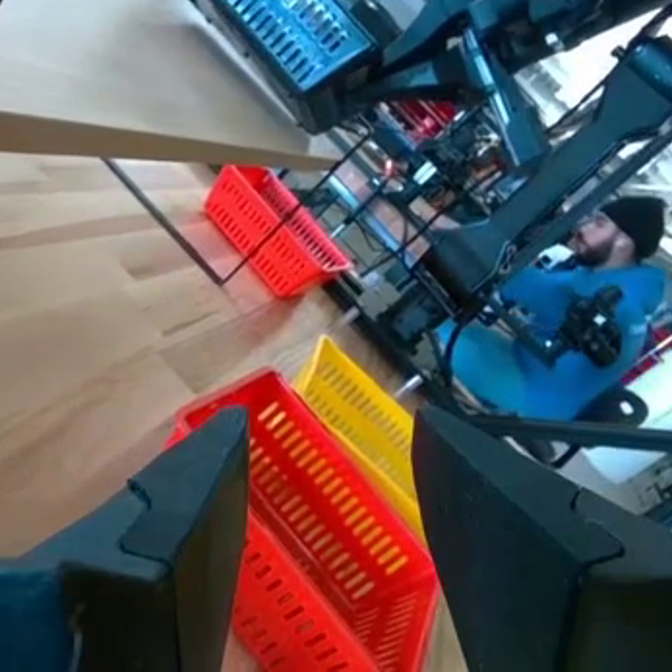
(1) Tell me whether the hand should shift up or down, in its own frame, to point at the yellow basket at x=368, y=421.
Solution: down
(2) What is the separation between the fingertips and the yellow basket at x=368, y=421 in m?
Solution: 0.38
